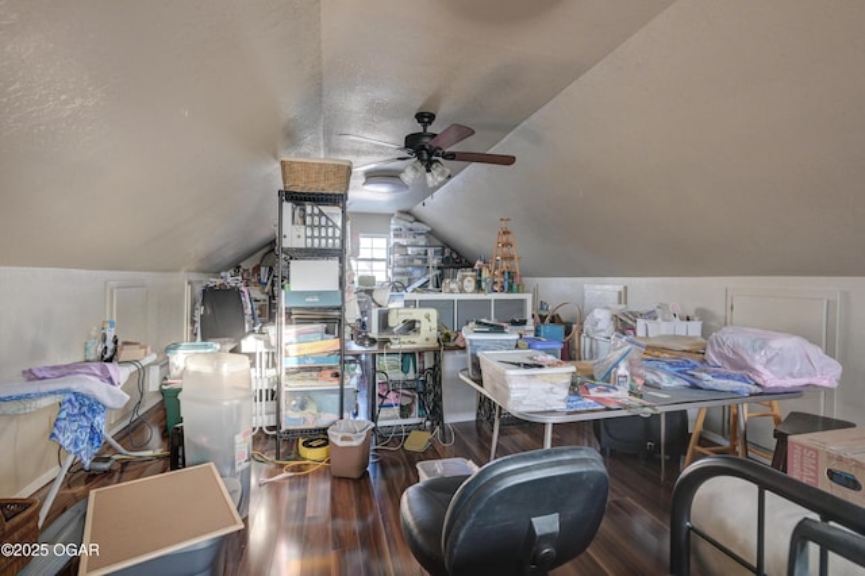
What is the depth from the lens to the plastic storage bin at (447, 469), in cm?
225.3
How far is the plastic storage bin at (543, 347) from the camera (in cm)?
250.2
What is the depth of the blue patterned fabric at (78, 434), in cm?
178.3
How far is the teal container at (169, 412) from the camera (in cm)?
298.0
